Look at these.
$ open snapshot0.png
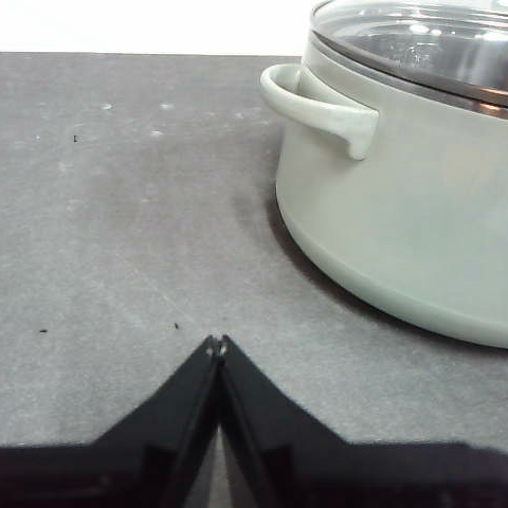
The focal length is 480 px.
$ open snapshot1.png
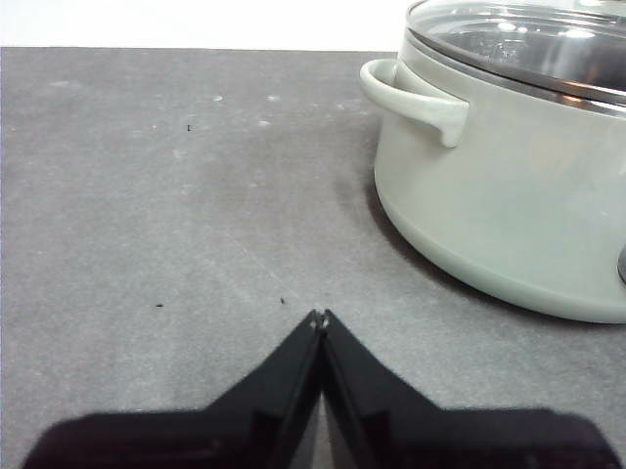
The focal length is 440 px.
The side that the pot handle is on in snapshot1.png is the right.
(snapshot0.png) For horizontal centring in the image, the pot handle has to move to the left.
